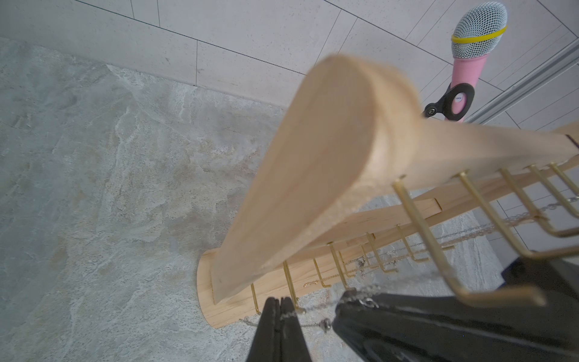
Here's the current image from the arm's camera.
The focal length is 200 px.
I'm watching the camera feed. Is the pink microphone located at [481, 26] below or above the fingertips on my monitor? above
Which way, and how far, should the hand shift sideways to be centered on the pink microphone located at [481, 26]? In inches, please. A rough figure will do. right 9 inches
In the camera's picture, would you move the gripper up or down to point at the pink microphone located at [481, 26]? up
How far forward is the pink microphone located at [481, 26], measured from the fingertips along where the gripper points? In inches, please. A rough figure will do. 9 inches
